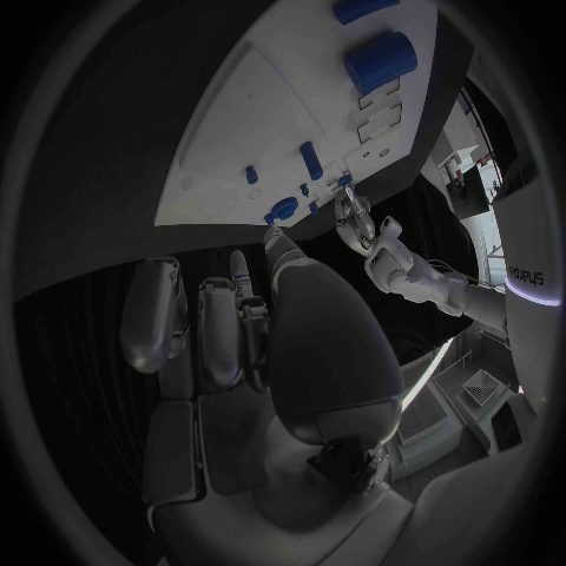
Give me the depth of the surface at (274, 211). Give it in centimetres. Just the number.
31.9
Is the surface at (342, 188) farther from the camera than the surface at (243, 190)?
yes
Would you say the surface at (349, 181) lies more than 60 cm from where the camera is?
no
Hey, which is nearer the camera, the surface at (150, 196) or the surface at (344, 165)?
surface at (150, 196)
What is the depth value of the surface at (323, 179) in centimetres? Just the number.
27.3
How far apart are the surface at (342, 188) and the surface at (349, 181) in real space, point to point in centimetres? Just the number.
3.3
